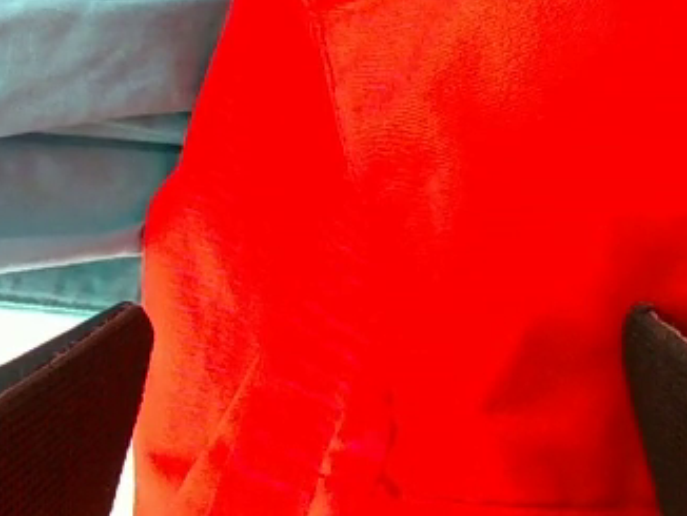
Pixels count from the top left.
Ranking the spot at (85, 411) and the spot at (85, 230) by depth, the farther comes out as the spot at (85, 230).
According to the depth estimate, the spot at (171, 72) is 0.209 m from the camera.
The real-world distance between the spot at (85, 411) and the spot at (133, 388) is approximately 0.022 m.
